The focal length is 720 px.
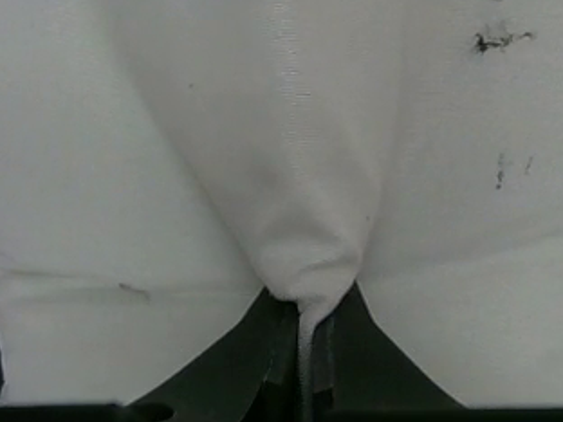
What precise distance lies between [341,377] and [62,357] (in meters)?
0.090

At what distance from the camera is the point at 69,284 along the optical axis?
155 mm

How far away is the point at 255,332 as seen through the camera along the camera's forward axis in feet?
0.343

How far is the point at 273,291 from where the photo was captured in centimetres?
12.5

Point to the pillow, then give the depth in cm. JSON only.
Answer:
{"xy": [484, 18], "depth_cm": 15.2}

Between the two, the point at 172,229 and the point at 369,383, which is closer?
the point at 369,383

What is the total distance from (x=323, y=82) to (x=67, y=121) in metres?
0.054

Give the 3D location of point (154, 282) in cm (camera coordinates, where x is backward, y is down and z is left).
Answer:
(-15.1, 1.5, 2.6)

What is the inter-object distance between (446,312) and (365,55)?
5.7 centimetres

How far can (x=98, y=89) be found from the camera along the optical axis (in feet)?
0.491

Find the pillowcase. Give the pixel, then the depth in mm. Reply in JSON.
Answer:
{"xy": [33, 89], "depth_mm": 152}

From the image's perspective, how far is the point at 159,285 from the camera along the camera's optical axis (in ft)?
0.494

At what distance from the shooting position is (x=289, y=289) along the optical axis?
0.409 ft

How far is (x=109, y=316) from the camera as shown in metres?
0.154

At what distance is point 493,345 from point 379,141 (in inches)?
2.02

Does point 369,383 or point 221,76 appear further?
point 221,76

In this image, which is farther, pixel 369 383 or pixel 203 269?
pixel 203 269

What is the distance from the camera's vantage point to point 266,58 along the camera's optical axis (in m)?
0.142

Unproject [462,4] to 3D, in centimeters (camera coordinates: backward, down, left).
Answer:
(-15.2, -4.5, -4.0)
